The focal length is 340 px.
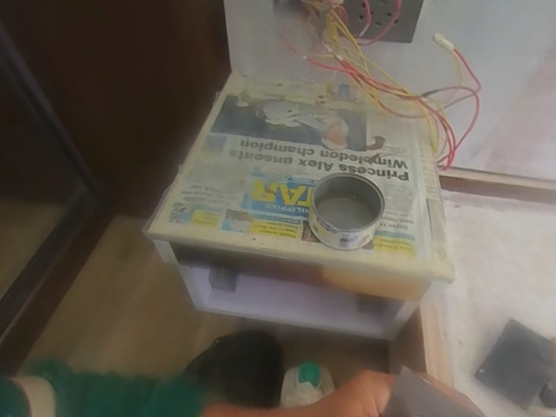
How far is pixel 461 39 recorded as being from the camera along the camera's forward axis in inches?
19.46

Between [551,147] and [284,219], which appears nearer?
[284,219]

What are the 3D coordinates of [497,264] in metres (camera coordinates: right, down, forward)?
(0.397, 0.102, 0.584)

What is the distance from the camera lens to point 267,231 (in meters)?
0.39

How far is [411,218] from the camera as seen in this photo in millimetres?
401

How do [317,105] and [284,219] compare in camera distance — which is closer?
[284,219]

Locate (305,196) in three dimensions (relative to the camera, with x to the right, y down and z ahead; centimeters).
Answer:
(3.5, -1.5, 42.2)

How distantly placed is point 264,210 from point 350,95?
0.945 feet

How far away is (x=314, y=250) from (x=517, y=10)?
0.45 meters

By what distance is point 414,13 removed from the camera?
46.9cm

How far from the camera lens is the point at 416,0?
1.486 feet

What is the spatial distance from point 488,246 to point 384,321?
24.7 centimetres

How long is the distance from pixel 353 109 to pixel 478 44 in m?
0.21

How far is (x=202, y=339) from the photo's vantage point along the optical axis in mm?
883

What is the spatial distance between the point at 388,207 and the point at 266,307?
0.30m

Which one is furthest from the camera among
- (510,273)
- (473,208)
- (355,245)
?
(473,208)

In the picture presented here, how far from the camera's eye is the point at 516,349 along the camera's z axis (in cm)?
45.7

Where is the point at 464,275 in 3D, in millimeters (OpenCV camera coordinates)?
(323, 117, 562)

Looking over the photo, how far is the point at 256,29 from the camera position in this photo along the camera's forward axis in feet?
1.81

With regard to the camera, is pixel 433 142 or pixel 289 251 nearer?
pixel 289 251

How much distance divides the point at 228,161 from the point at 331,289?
30.1 centimetres

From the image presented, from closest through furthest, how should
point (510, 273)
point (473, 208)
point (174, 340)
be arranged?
point (510, 273) → point (473, 208) → point (174, 340)

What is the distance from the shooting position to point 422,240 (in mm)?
383
